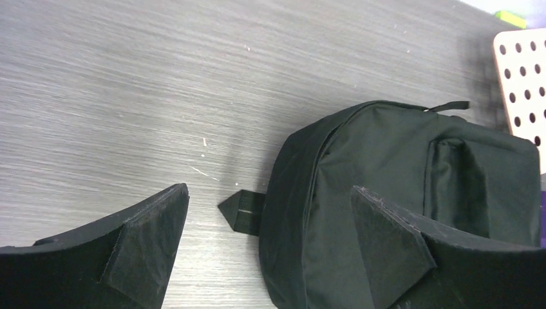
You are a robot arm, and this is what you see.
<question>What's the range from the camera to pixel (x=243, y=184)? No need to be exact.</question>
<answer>363 millimetres</answer>
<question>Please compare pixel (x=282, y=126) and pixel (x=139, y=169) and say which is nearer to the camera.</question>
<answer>Pixel (x=139, y=169)</answer>
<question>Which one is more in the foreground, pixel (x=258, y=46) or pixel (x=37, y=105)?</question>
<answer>Pixel (x=37, y=105)</answer>
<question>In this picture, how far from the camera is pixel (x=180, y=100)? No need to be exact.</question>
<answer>349 millimetres</answer>
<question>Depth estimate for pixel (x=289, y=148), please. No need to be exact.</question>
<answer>350 millimetres</answer>
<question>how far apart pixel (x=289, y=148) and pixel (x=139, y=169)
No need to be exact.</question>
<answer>181 millimetres</answer>
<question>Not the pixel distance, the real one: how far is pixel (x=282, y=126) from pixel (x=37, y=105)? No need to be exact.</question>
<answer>285 millimetres</answer>
